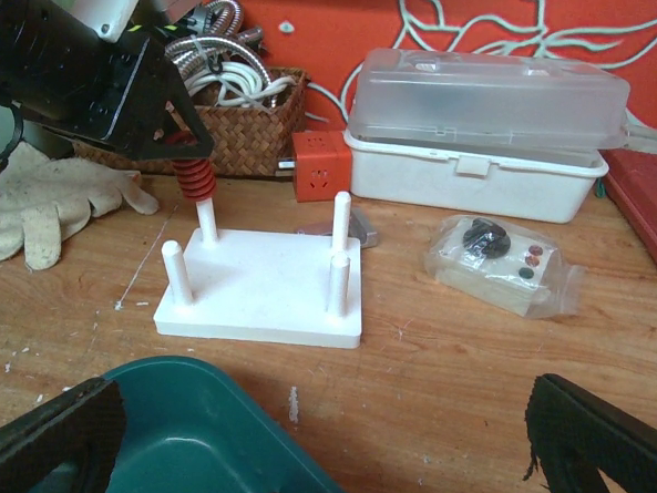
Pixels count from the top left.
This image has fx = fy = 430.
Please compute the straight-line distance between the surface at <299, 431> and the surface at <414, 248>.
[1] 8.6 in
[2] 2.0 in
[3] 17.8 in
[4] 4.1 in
[1]
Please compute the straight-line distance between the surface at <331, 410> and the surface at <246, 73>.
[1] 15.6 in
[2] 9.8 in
[1]
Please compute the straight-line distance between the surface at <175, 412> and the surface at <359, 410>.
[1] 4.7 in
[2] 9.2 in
[1]
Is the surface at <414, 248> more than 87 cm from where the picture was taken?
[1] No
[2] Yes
[1]
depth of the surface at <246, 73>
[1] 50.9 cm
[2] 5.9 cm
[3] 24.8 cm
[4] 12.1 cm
[1]
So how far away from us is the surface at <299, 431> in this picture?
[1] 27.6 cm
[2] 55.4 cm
[1]
